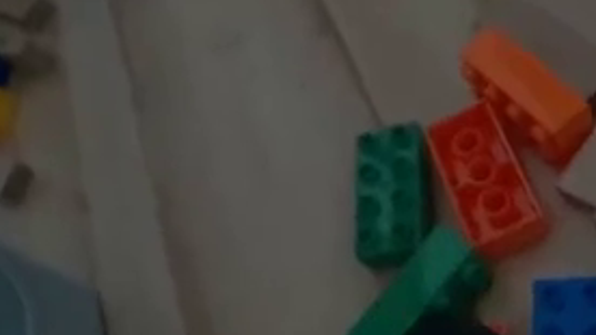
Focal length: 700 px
Input: Quick check: width of the orange brick at (x=510, y=78) in meters? Use a full sentence.
Output: Side to side, the width of the orange brick at (x=510, y=78) is about 0.026 m.
Input: Estimate the distance that separates the blue brick at (x=573, y=301) and the orange brick at (x=510, y=78). (Unit: meters) Use a full sentence.
Output: Taking depth into account, the blue brick at (x=573, y=301) and the orange brick at (x=510, y=78) are 0.101 m apart.
Input: How far is the blue brick at (x=573, y=301) from where the picture was taken in meters? Use a full sentence.
Output: The range from the camera to the blue brick at (x=573, y=301) is 0.267 m.
